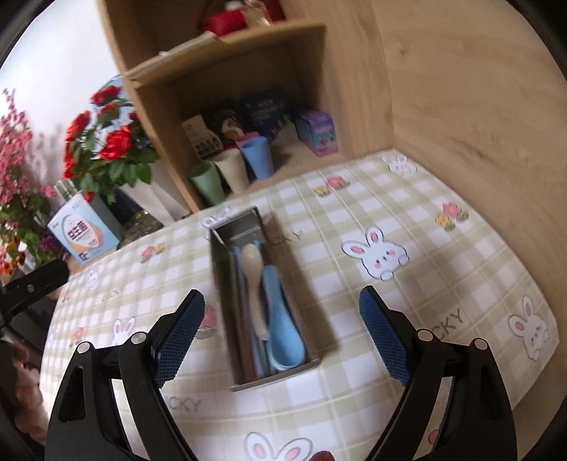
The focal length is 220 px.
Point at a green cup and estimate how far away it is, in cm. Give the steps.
Position in the image: (207, 184)
Edges: (198, 191), (221, 175)
Span in pixels = √((221 − 198)² + (191 − 175)²) = 28 px
Actual span ≈ 7.0 cm
Depth = focal length × actual span ÷ span in pixels = 220 × 7.0 ÷ 28 = 55.0 cm
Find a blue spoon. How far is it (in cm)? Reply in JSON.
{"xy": [284, 326], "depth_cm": 23.7}
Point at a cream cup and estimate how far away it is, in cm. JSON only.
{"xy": [232, 170], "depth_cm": 52.9}
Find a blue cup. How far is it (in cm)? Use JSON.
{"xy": [257, 156], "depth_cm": 53.4}
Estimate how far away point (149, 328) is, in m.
0.31
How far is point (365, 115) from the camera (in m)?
0.43
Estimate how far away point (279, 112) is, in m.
0.65
